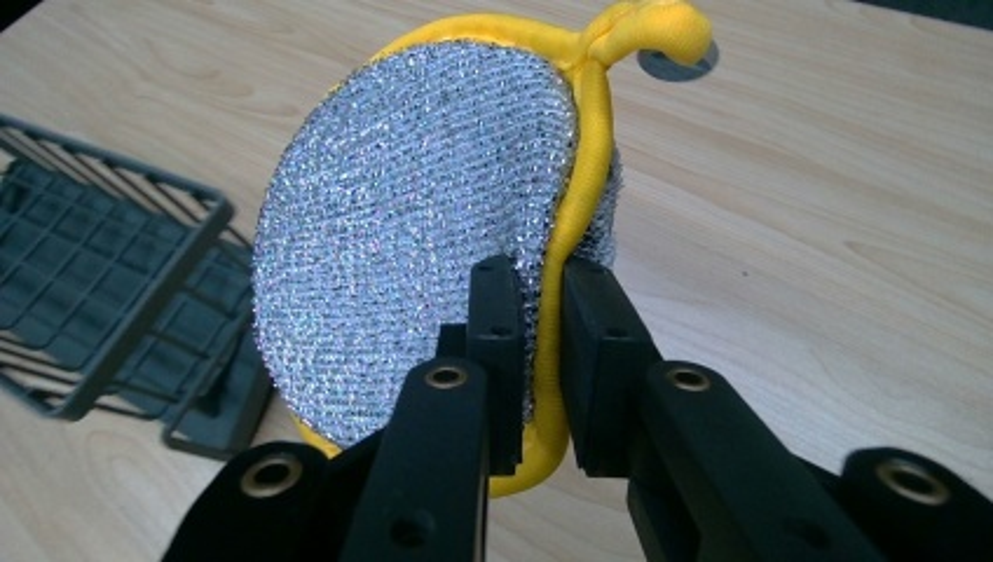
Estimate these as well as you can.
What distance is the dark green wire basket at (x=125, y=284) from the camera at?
Maybe 29.6 centimetres.
